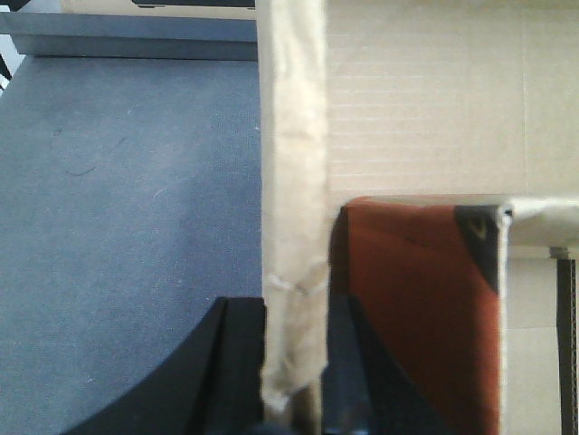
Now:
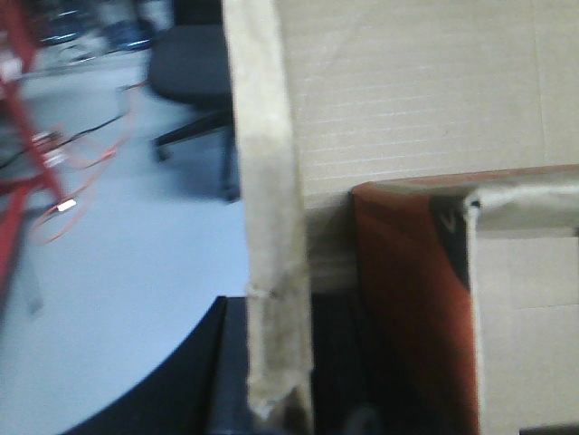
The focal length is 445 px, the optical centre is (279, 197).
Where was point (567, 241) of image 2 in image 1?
[545, 266]
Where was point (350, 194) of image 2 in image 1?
[343, 207]
